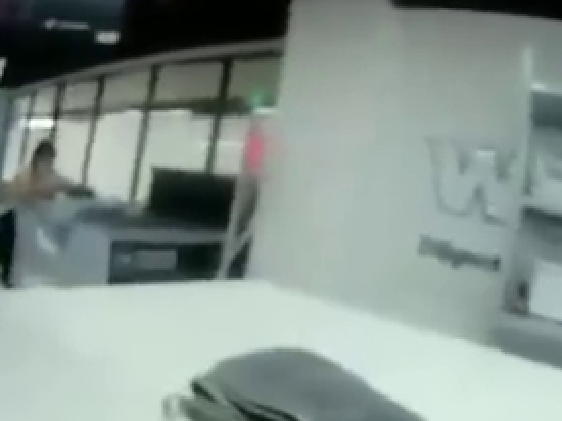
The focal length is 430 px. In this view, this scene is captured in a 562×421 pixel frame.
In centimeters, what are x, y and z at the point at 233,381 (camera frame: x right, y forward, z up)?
(-3.9, 36.8, -15.3)

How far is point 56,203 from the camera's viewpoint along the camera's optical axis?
234.3 cm

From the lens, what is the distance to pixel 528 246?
2.299 m

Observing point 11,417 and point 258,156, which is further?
point 258,156

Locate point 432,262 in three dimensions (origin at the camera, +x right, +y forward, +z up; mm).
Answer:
(951, 2586, -301)

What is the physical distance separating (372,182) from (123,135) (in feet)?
10.363

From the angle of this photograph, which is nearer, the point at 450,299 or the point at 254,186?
the point at 450,299

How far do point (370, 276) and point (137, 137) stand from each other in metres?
3.117

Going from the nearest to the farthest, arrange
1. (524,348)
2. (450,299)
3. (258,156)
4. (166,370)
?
1. (166,370)
2. (524,348)
3. (450,299)
4. (258,156)

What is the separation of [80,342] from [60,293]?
24.1 centimetres

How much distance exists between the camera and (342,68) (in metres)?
2.860

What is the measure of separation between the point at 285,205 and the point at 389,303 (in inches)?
37.31

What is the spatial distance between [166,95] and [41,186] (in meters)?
2.051

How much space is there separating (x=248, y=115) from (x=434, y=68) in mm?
1848

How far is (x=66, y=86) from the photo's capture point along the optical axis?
5.387m

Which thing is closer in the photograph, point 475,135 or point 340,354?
point 340,354

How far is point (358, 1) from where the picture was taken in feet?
9.274

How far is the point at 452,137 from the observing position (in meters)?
2.591

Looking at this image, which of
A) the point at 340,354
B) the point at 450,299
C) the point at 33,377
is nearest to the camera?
the point at 33,377

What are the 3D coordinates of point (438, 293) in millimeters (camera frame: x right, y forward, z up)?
(990, 2543, -484)

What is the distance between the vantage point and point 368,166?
109.04 inches

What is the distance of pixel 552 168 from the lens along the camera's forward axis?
187.6cm

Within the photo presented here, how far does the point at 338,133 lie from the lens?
2853 millimetres
